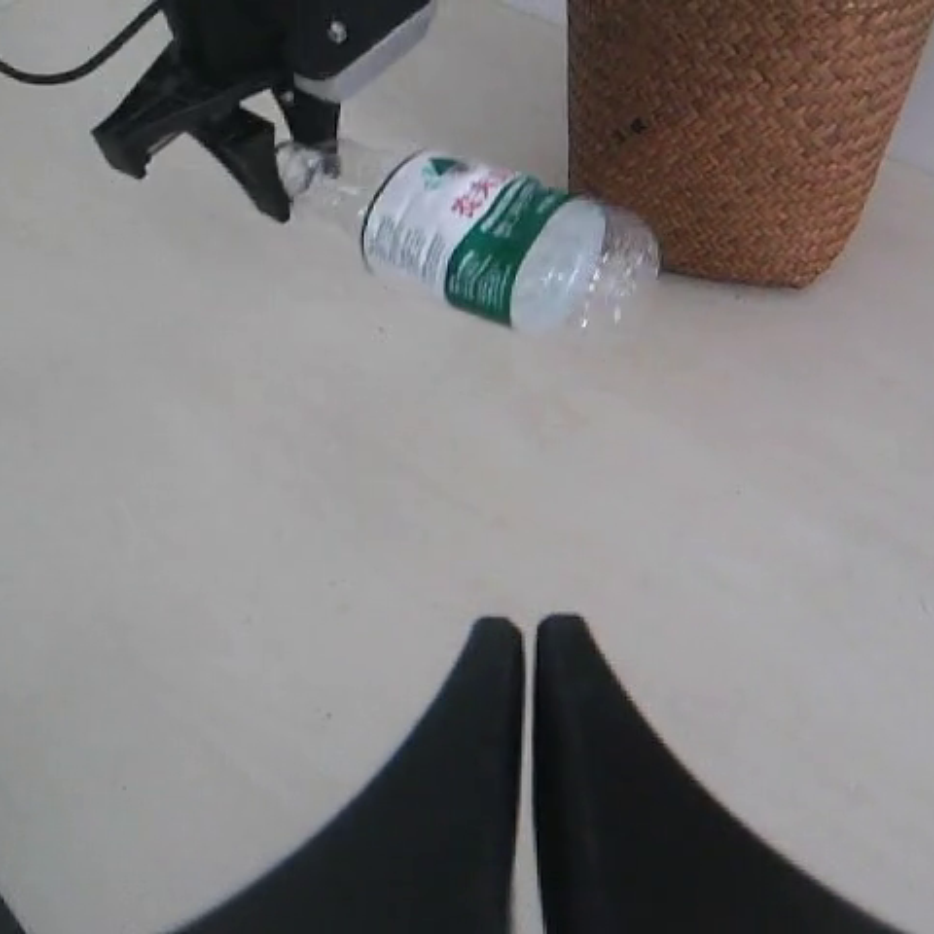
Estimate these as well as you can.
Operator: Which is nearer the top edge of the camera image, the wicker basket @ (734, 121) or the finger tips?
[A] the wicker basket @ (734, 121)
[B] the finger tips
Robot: A
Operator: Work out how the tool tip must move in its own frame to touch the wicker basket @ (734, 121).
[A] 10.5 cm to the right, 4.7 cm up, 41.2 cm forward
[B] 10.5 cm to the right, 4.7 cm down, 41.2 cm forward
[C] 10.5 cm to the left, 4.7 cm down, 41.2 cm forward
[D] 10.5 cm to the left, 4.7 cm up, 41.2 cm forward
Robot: A
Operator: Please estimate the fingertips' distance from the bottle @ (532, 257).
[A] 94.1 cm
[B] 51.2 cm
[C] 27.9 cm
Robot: C
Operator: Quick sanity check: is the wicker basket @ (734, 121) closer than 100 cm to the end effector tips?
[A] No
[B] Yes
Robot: B
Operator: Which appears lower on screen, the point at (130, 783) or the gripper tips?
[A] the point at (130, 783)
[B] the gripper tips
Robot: A
